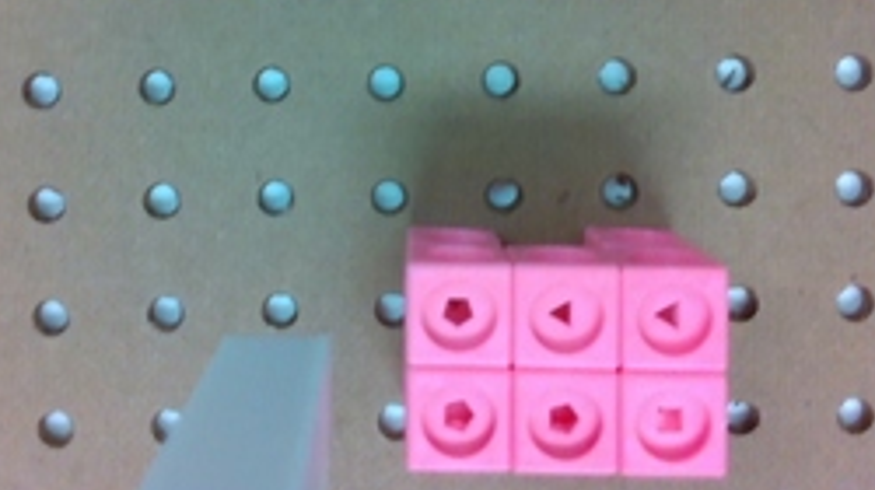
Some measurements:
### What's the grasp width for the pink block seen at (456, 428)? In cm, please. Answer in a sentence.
The span of the pink block seen at (456, 428) from edge to edge is 1.8 centimetres.

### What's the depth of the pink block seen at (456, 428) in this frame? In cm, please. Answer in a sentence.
Along the camera's viewing axis, the pink block seen at (456, 428) is 19.7 centimetres out.

